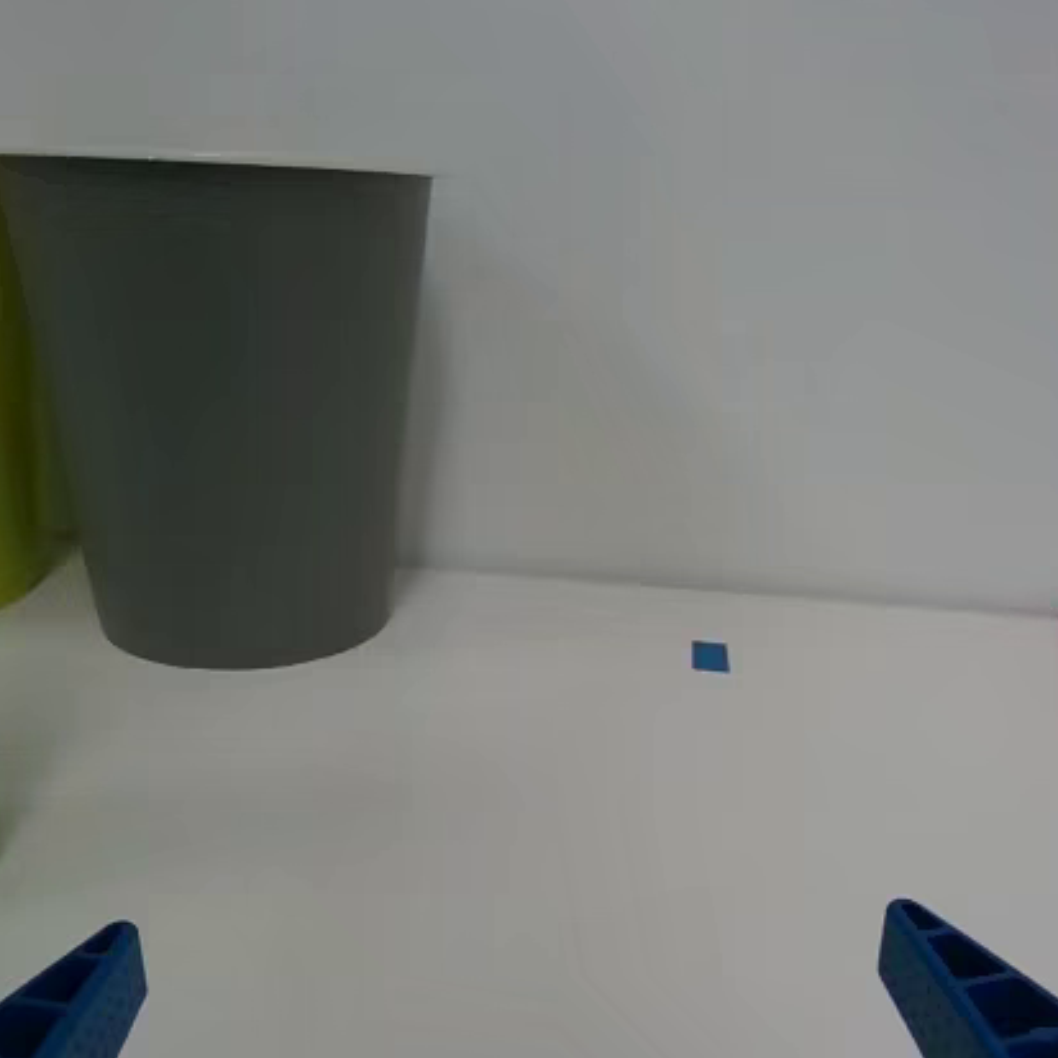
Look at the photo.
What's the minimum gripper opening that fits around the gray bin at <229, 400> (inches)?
6.3 inches
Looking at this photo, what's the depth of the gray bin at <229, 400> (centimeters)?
43.3 centimeters
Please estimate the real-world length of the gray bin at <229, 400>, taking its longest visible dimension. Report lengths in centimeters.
22.7 centimeters
